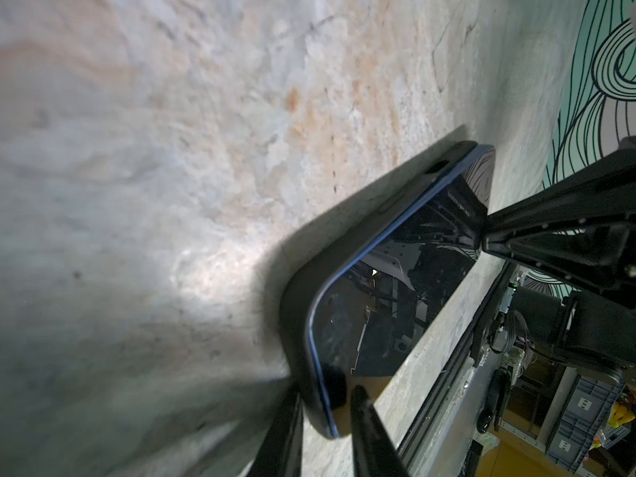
[request] Is the spot at (276, 324) or is the spot at (136, 423) the farther one from the camera?
[reply] the spot at (276, 324)
[request] What's the depth of the spot at (225, 388) in this frame in millimeters?
[reply] roughly 72mm
[request] Depth of the spot at (619, 371) from the viewer in millimeters?
[reply] roughly 259mm
[request] Judging from the image, how far is the spot at (619, 371) from the spot at (225, 388) in millimeters?
[reply] roughly 392mm
[request] Give an estimate of the distance between the spot at (596, 224) and the spot at (136, 423). Report lengths in millimeters.
[reply] roughly 193mm
